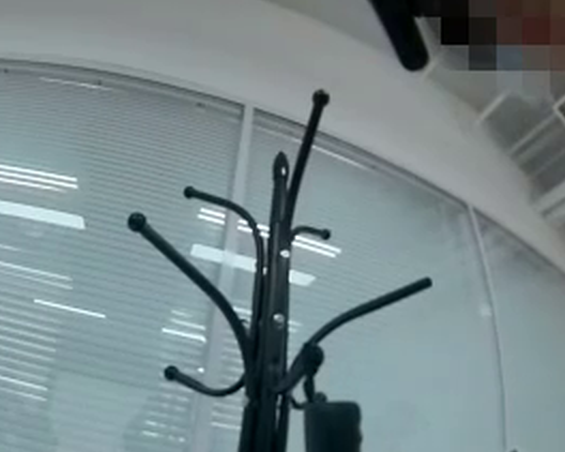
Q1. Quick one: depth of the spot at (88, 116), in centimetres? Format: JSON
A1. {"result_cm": 101.7}

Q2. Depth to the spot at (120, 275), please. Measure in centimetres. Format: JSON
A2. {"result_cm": 71.6}

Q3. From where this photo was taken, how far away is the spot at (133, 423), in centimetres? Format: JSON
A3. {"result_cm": 53.2}

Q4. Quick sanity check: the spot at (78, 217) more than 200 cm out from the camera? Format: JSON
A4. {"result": false}

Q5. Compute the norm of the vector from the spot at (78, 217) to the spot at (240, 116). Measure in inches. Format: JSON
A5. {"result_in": 31.6}

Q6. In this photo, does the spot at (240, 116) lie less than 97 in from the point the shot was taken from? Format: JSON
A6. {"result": true}

